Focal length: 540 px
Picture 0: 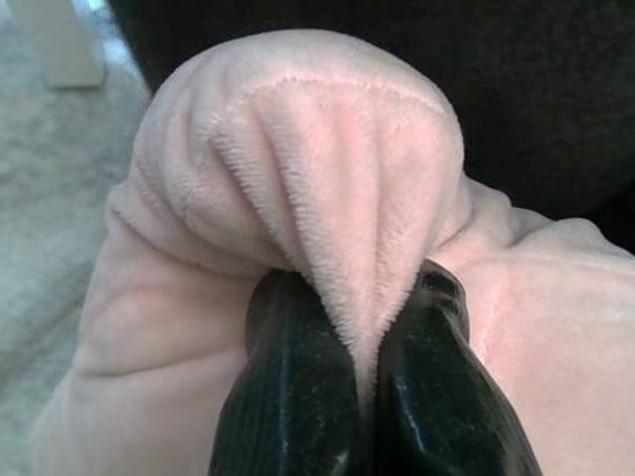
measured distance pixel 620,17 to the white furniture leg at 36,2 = 0.416 m.
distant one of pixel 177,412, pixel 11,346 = Pixel 11,346.
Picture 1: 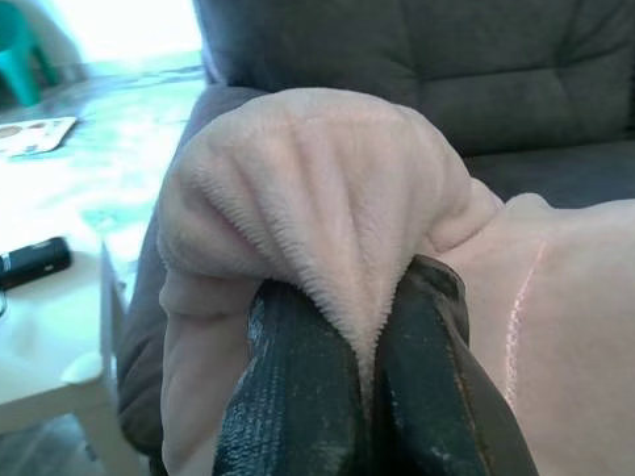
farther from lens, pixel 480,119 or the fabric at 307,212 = Pixel 480,119.
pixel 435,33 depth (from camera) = 0.795 m.
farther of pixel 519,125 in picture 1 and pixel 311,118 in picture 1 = Pixel 519,125 in picture 1.
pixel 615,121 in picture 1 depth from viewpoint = 0.877 m.
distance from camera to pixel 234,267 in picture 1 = 0.084 m.
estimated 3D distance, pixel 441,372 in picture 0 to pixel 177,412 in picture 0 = 0.068 m.
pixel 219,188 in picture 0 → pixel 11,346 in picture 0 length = 0.382 m.
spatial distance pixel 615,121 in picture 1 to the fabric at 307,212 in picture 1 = 0.958 m.
